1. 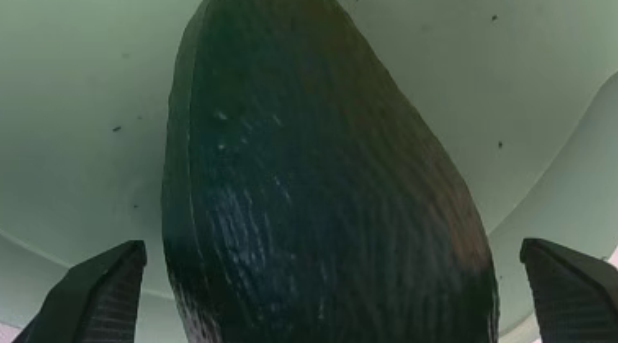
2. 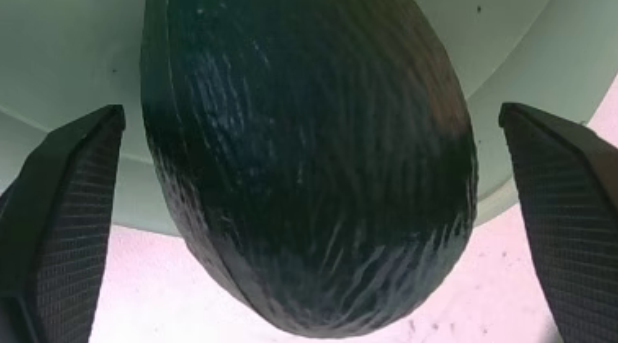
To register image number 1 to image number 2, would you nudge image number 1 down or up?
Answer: Up.
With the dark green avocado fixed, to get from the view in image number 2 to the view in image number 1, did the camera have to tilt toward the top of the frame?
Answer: Yes.
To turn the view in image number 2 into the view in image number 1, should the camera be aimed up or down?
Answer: Up.
